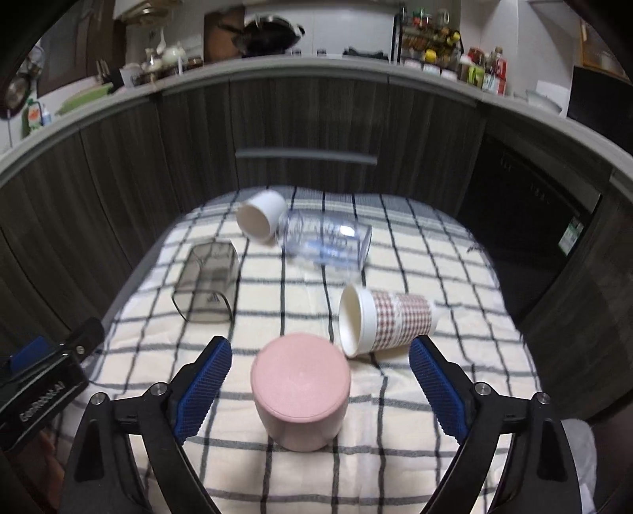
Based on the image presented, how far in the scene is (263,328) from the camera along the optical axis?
26.6 cm

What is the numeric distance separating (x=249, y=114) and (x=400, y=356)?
0.948 meters

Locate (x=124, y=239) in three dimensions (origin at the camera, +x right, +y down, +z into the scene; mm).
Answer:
(-799, -131, 746)

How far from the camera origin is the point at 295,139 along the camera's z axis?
0.841 m

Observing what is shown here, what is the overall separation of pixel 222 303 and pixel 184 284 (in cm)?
5.5

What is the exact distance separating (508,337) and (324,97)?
0.886m

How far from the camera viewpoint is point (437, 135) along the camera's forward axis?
0.745m

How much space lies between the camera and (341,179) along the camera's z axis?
3.102 ft

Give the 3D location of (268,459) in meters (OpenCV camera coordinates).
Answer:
(-0.046, 0.164, 0.163)

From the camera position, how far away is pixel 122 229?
72.4 cm

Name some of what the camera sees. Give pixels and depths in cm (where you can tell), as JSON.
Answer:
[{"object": "pink cup", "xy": [301, 390], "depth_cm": 12.1}, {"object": "small white cup", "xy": [261, 220], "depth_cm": 34.3}, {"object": "clear plastic cup", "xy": [328, 245]}, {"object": "smoky grey square cup", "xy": [208, 287]}, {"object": "checked cloth", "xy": [415, 257], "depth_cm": 36.6}]

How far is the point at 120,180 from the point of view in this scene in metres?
0.651

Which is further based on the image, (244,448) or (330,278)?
(330,278)

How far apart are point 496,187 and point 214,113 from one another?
109.1cm

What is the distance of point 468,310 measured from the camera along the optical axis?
0.293 meters

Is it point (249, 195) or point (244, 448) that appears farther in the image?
point (249, 195)

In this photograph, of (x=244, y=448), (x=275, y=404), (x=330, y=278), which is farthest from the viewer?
(x=330, y=278)

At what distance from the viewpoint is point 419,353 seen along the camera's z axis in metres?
0.098
